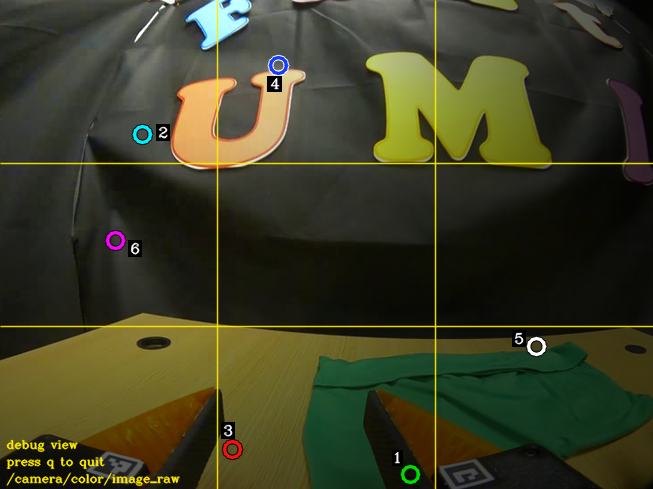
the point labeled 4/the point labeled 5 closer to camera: the point labeled 5
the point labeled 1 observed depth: 6.1 centimetres
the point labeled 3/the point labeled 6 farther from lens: the point labeled 6
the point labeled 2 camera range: 52.5 centimetres
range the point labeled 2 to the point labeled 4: 36.5 centimetres
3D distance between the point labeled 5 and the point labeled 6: 90.2 centimetres
